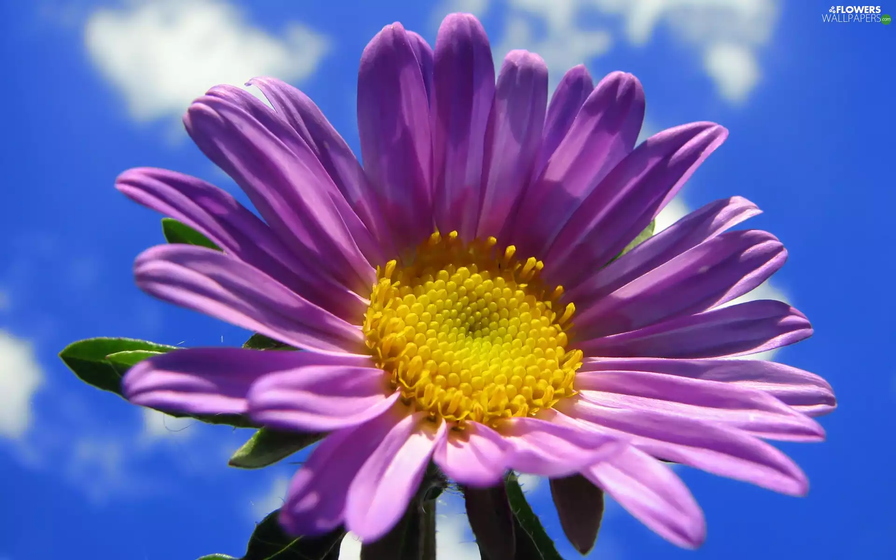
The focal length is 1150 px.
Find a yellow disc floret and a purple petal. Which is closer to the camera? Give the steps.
Yellow disc floret: pixel (471, 332), depth ≈ 12.2 cm
Purple petal: pixel (692, 444), depth ≈ 10.1 cm
Depths: 10.1 < 12.2
Closer to the camera: purple petal
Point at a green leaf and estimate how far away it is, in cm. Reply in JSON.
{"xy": [118, 360], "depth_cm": 10.2}
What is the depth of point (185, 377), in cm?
9.2
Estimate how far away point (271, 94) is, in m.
0.112
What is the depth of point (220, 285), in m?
0.097
